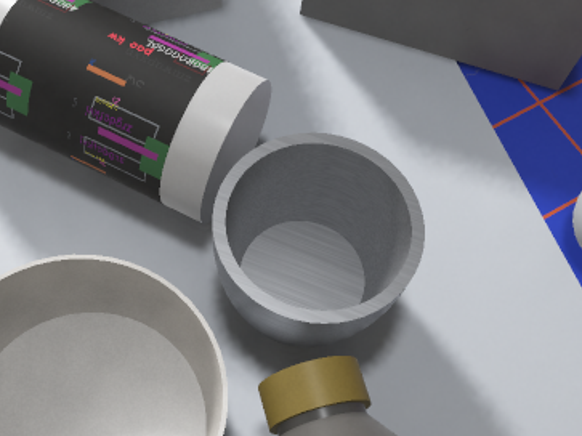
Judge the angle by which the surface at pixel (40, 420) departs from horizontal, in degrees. 0 degrees
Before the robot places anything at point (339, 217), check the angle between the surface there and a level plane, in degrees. 74 degrees
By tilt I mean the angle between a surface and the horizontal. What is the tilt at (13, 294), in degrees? 86 degrees
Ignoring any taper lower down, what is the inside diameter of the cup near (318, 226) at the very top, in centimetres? 5.5 centimeters
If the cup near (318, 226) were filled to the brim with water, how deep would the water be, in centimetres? 4.0 centimeters
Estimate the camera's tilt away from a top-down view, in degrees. 28 degrees
